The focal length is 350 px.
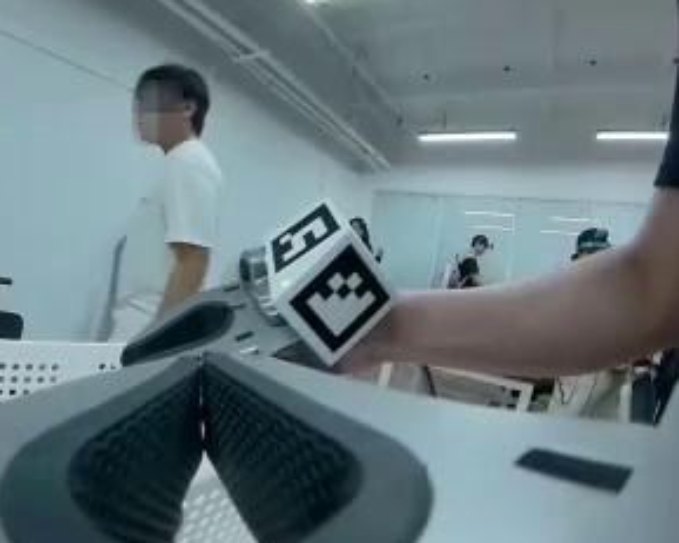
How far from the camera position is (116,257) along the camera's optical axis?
8.052ft

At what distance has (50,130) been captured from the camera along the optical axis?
1.726 m

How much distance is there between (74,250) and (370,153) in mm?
4245

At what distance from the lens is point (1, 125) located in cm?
141.3

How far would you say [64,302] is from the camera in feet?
7.018

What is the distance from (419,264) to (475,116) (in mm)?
2495

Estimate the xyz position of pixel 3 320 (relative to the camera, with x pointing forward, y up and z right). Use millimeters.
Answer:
(1267, -361, -1591)

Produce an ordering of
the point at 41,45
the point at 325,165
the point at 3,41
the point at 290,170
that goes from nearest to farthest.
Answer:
1. the point at 3,41
2. the point at 41,45
3. the point at 290,170
4. the point at 325,165

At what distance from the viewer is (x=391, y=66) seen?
455.2 centimetres

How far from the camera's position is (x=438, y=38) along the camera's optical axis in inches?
150.20

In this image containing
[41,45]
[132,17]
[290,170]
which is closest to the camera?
[41,45]

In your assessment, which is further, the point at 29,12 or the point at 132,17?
the point at 132,17

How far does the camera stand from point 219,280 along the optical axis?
141.11 inches

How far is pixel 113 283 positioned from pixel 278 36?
3011mm

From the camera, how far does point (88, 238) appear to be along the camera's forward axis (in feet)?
7.224

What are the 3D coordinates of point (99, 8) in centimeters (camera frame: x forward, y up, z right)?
(176.5, 199.8, -170.9)

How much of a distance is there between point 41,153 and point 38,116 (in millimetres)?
275

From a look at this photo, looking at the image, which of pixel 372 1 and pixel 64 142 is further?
pixel 372 1

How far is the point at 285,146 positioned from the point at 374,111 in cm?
186.6

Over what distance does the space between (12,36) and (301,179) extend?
3.683 m

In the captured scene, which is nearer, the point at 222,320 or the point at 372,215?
the point at 222,320

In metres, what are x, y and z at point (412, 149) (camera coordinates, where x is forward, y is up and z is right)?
(6.076, 2.009, 1.315)

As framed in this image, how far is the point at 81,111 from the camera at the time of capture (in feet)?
6.197
